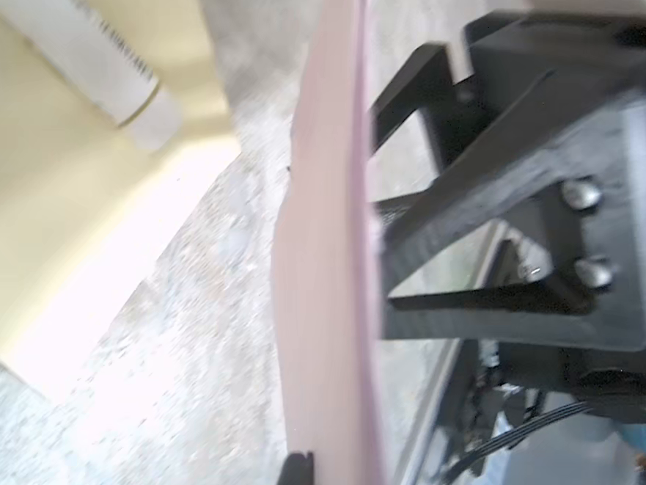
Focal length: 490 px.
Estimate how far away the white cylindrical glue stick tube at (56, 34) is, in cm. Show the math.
True size ≈ 2.4 cm
Opposite edges: (39, 51), (87, 4)
Size in pixels = sqrt((87 - 39)^2 + (51 - 4)^2) = 67 px
Distance from the camera = focal length * true size / size in pixels = 490 * 2.4 / 67 = 17.6 cm
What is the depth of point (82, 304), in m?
0.188
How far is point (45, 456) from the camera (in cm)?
17.4
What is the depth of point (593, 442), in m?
0.614
